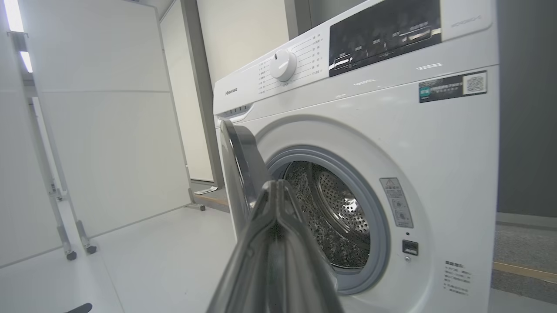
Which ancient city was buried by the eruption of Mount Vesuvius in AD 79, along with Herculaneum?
Pompeii

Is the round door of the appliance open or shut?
Open

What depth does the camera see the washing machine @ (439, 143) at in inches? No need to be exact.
The distance from the camera to the washing machine @ (439, 143) is 11 inches.

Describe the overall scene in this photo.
A white front-loading appliance with a control dial and dark display panel stands in a room with a pale floor. Plain white panels stand to the left, and a dark grey wall is behind on the right. The gripper's dark fingers reach in from the bottom of the view.

